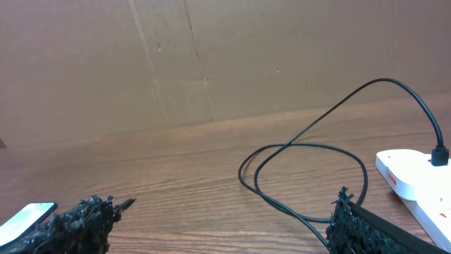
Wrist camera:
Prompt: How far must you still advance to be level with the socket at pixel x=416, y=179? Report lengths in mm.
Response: 138 millimetres

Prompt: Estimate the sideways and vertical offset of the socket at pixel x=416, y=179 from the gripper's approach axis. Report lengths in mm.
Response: 217 millimetres right and 91 millimetres down

